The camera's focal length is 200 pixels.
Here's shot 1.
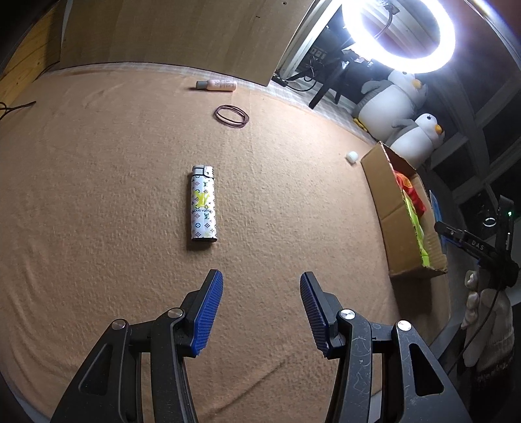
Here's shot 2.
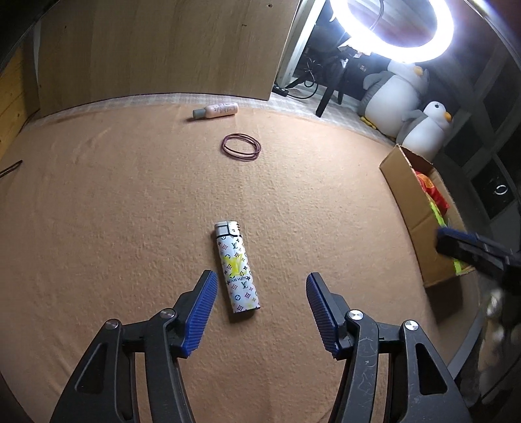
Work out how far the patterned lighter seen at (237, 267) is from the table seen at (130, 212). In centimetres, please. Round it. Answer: 12 cm
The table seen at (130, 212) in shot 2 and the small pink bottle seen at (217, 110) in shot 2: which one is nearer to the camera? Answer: the table
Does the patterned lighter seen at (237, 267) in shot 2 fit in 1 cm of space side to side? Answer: no
